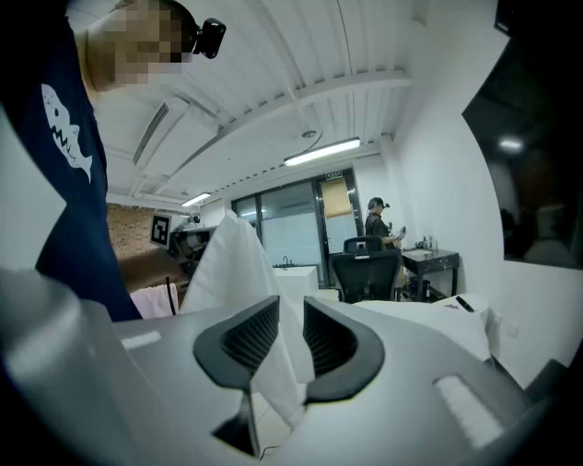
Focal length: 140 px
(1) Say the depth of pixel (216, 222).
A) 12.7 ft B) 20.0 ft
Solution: A) 12.7 ft
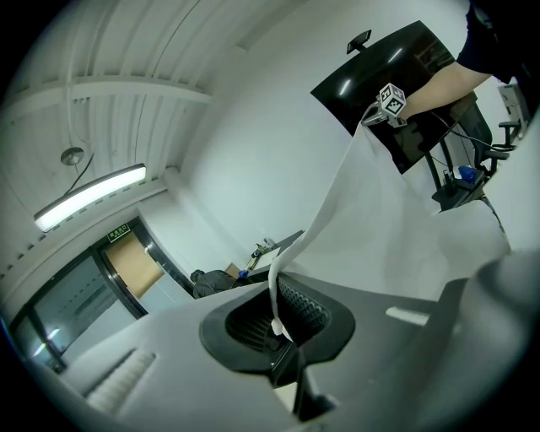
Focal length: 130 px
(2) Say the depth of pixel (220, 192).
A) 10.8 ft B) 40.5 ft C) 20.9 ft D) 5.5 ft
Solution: D) 5.5 ft
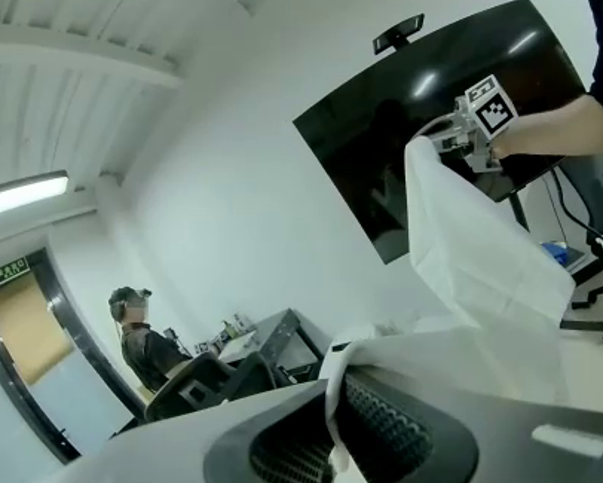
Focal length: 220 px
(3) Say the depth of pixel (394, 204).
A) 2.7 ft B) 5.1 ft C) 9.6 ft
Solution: A) 2.7 ft
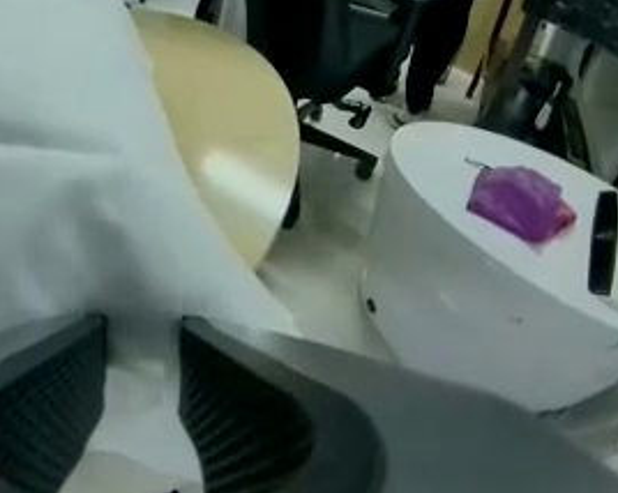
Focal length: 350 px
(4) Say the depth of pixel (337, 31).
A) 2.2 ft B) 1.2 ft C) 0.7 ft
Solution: A) 2.2 ft
